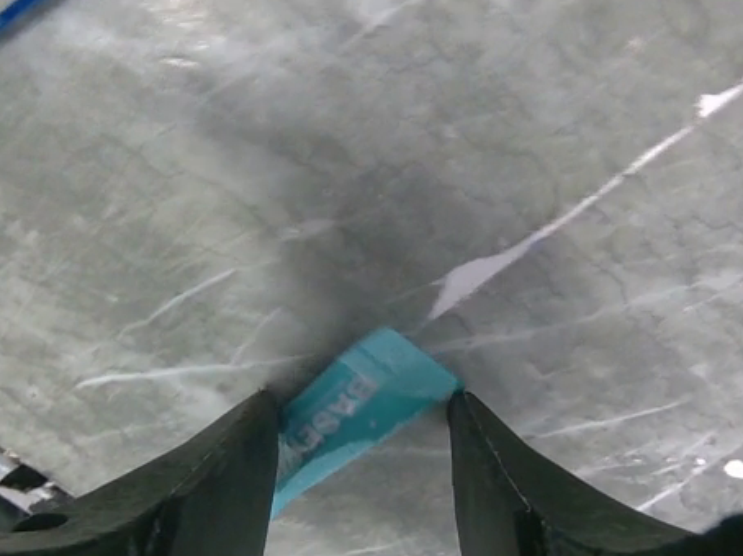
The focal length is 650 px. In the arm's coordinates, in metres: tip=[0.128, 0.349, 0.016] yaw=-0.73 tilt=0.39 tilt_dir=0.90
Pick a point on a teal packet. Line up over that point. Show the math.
Teal packet: at (382, 381)
Spot straight below the gripper: (362, 405)
Gap right in the picture ≈ 0.005 m
Gap up in the picture ≈ 0.010 m
Picture right, in the arm's axes = (cos(yaw), sin(yaw)) = (cos(-0.73), sin(-0.73)) = (0.745, -0.667)
Picture up, in the arm's axes = (-sin(yaw), cos(yaw)) = (0.667, 0.745)
Move = gap right × picture right + gap up × picture up = 0.005 × (0.745, -0.667) + 0.010 × (0.667, 0.745) = (0.010, 0.004) m
Goal = tip + move = (0.128, 0.349) + (0.010, 0.004) = (0.138, 0.353) m
Distance to move = √(0.010² + 0.004²) = 0.011 m
Lined up already (within 0.02 m)? 0.011 < 0.02, so yes
